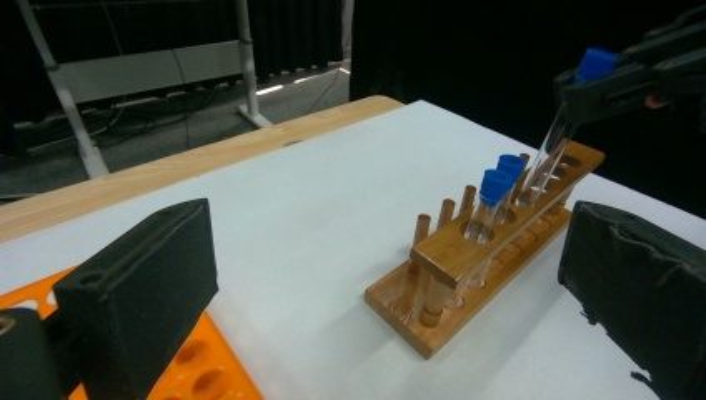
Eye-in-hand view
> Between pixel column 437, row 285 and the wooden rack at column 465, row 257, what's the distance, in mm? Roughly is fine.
30 mm.
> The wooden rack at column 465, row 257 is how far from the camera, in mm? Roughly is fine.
219 mm.
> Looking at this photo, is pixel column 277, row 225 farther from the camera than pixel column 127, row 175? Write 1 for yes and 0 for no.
0
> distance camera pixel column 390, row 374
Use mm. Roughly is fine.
246 mm.
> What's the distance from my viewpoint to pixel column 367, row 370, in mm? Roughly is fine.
247 mm.
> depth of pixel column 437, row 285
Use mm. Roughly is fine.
236 mm.
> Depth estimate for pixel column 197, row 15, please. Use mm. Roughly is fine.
1876 mm.
